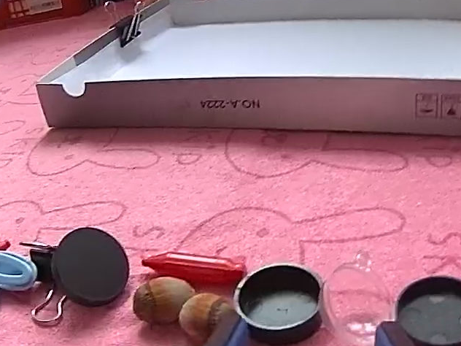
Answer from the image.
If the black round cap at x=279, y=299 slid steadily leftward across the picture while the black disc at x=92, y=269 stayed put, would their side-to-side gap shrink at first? Yes.
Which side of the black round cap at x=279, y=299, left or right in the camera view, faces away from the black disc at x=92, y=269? Right.
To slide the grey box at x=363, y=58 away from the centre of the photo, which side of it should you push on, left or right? Left.
